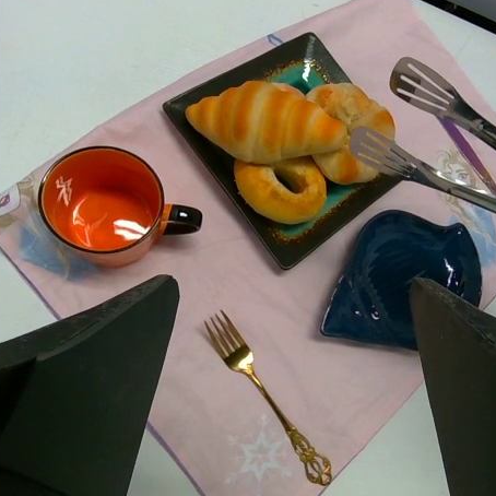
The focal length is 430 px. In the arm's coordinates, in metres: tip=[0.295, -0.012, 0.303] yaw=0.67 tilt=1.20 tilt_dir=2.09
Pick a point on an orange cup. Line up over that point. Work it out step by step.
Orange cup: pixel (103, 205)
Where the gripper would land: (195, 335)
Gap right in the picture ≈ -0.095 m
Gap up in the picture ≈ 0.114 m
Picture right, in the arm's axes = (cos(yaw), sin(yaw)) = (cos(0.67), sin(0.67)) = (0.784, 0.621)
Picture up, in the arm's axes = (-sin(yaw), cos(yaw)) = (-0.621, 0.784)
Move = gap right · picture right + gap up · picture up = -0.095 · (0.784, 0.621) + 0.114 · (-0.621, 0.784) = (-0.145, 0.030) m
Goal = tip + move = (0.295, -0.012) + (-0.145, 0.030) = (0.150, 0.018) m
Length of the move = √((-0.145)² + 0.030²) = 0.148 m
Lined up to begin with (within 0.02 m)? 0.148 ≥ 0.02, so no
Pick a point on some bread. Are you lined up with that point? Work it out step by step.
Bread: pixel (263, 124)
Where the gripper would land: (195, 335)
Gap right in the picture ≈ 0.033 m
Gap up in the picture ≈ 0.179 m
Picture right, in the arm's axes = (cos(yaw), sin(yaw)) = (cos(0.67), sin(0.67)) = (0.784, 0.621)
Picture up, in the arm's axes = (-sin(yaw), cos(yaw)) = (-0.621, 0.784)
Move = gap right · picture right + gap up · picture up = 0.033 · (0.784, 0.621) + 0.179 · (-0.621, 0.784) = (-0.085, 0.161) m
Goal = tip + move = (0.295, -0.012) + (-0.085, 0.161) = (0.210, 0.149) m
Length of the move = √((-0.085)² + 0.161²) = 0.182 m
Lined up (within 0.02 m)? 0.182 ≥ 0.02, so no
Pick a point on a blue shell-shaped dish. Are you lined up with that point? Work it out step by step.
Blue shell-shaped dish: pixel (401, 247)
Where the gripper would land: (195, 335)
Gap right in the picture ≈ 0.213 m
Gap up in the picture ≈ 0.099 m
Picture right, in the arm's axes = (cos(yaw), sin(yaw)) = (cos(0.67), sin(0.67)) = (0.784, 0.621)
Picture up, in the arm's axes = (-sin(yaw), cos(yaw)) = (-0.621, 0.784)
Move = gap right · picture right + gap up · picture up = 0.213 · (0.784, 0.621) + 0.099 · (-0.621, 0.784) = (0.106, 0.210) m
Goal = tip + move = (0.295, -0.012) + (0.106, 0.210) = (0.401, 0.198) m
Length of the move = √(0.106² + 0.210²) = 0.235 m
Lined up (within 0.02 m)? 0.235 ≥ 0.02, so no
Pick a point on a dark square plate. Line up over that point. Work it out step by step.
Dark square plate: pixel (302, 63)
Where the gripper would land: (195, 335)
Gap right in the picture ≈ 0.090 m
Gap up in the picture ≈ 0.302 m
Picture right, in the arm's axes = (cos(yaw), sin(yaw)) = (cos(0.67), sin(0.67)) = (0.784, 0.621)
Picture up, in the arm's axes = (-sin(yaw), cos(yaw)) = (-0.621, 0.784)
Move = gap right · picture right + gap up · picture up = 0.090 · (0.784, 0.621) + 0.302 · (-0.621, 0.784) = (-0.117, 0.293) m
Goal = tip + move = (0.295, -0.012) + (-0.117, 0.293) = (0.178, 0.281) m
Length of the move = √((-0.117)² + 0.293²) = 0.315 m
Lined up to begin with (within 0.02 m)? 0.315 ≥ 0.02, so no
